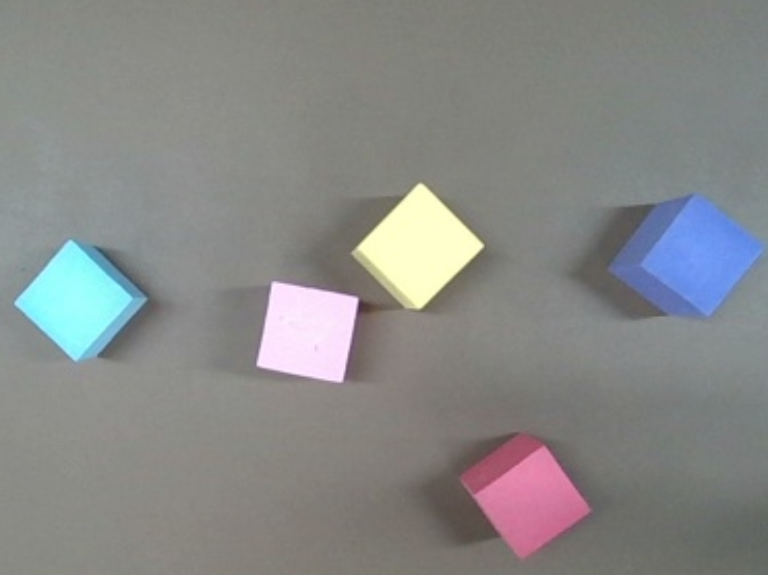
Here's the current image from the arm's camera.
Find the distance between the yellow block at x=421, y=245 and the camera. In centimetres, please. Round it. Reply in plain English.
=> It's about 54 cm away.
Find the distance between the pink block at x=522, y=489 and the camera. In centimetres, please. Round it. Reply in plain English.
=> It's about 56 cm away.
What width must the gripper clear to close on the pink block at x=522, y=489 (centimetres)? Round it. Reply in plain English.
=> Looks like 6 cm.
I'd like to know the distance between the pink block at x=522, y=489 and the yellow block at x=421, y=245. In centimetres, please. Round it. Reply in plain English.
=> roughly 18 cm
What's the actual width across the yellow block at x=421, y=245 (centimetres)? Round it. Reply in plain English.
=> roughly 6 cm
